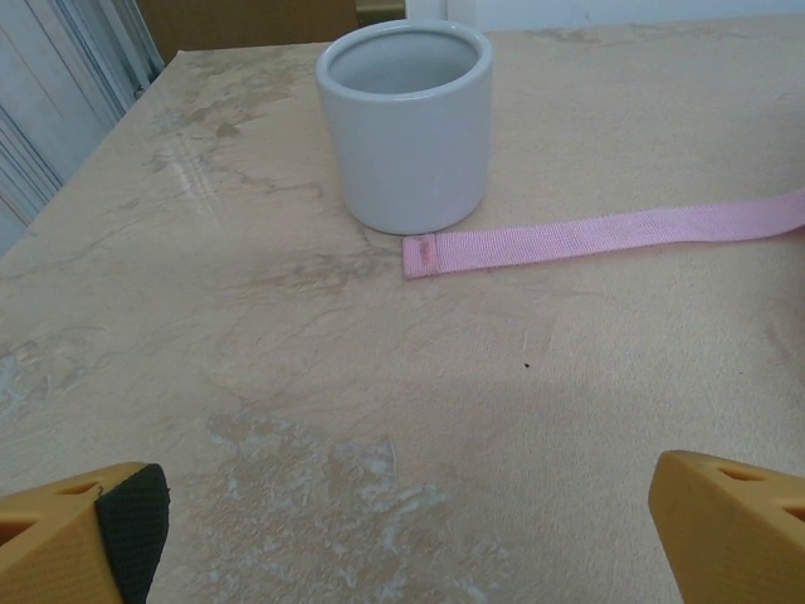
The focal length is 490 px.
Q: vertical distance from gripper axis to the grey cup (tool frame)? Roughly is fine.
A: Up: 2 inches.
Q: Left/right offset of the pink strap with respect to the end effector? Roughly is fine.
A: Right: 4 inches.
